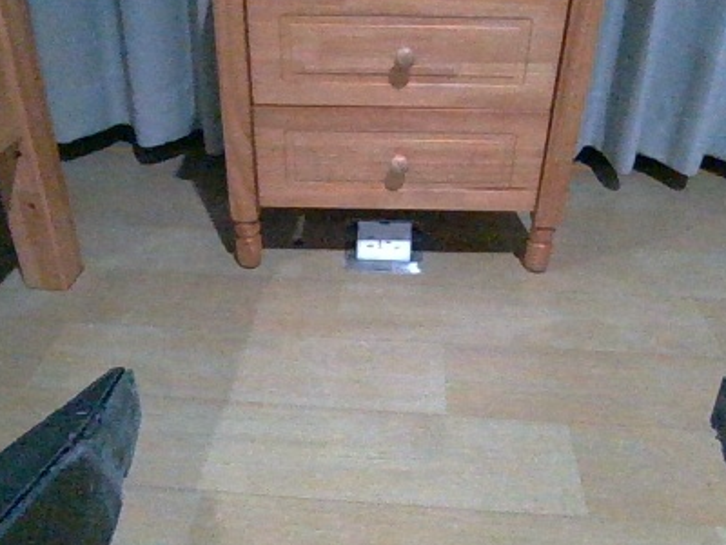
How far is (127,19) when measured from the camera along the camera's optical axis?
103.5cm

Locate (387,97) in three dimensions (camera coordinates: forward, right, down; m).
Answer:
(0.870, 0.029, -0.212)

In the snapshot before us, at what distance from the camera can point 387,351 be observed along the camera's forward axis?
907 millimetres

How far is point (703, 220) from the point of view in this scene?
1.18m

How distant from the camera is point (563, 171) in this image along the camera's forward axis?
2.981 ft

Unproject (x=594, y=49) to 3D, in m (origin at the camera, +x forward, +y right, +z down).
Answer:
(0.845, 0.273, -0.263)

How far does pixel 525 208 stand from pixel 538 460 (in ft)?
1.09

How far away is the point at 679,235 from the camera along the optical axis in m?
1.14

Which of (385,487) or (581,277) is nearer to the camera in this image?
(385,487)

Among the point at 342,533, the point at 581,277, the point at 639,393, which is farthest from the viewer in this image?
the point at 581,277

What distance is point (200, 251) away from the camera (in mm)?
1091

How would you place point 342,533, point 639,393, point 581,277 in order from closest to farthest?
1. point 342,533
2. point 639,393
3. point 581,277

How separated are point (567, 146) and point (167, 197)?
0.68 metres

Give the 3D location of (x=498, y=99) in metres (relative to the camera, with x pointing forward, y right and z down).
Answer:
(0.869, 0.163, -0.210)

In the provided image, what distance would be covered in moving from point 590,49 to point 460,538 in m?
0.56

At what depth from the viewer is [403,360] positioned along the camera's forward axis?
89.4 cm

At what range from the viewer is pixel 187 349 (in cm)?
90.8

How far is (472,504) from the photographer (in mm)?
713

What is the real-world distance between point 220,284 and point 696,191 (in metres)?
0.83

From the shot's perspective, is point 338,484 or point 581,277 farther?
point 581,277

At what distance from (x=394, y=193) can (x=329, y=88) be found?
15.8cm

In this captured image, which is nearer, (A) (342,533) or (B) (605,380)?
(A) (342,533)

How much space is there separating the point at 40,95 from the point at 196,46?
0.28 m
